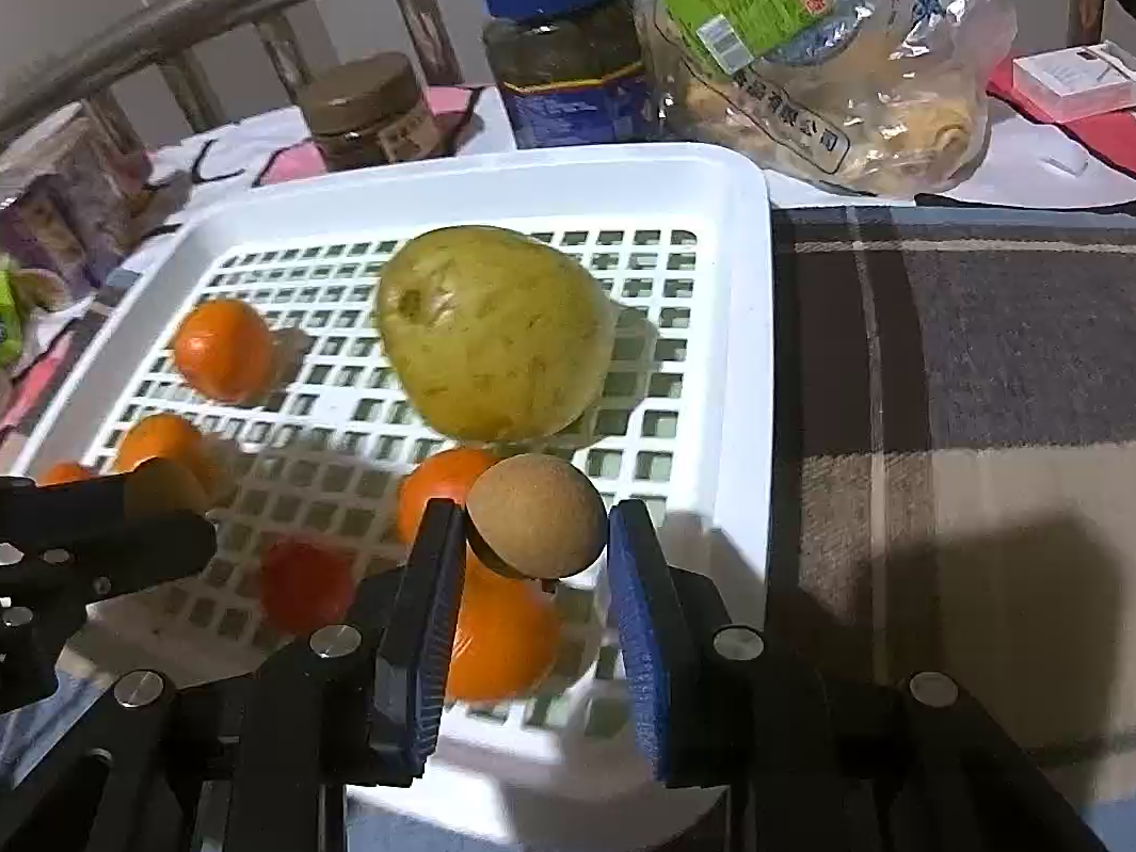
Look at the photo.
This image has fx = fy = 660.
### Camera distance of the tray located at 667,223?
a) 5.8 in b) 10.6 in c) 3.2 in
b)

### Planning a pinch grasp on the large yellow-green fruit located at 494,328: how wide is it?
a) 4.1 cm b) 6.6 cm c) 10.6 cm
b)

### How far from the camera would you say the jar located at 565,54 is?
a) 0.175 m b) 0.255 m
b)

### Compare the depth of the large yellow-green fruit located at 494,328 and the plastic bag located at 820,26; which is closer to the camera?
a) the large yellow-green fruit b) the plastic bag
a)

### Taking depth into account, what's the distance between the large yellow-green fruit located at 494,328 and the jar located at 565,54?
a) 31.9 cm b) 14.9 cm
b)

